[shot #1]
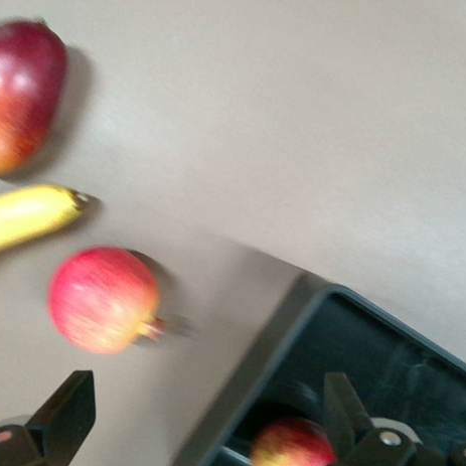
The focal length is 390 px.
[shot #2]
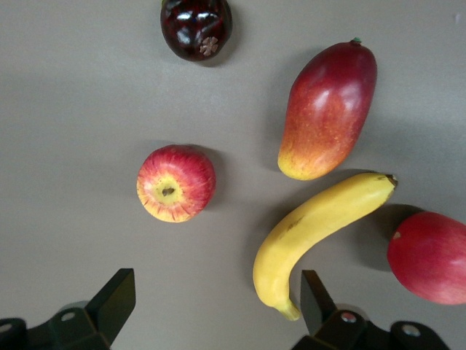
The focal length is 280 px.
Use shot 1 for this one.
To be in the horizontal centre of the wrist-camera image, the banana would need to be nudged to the right.
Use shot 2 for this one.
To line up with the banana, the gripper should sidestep right.
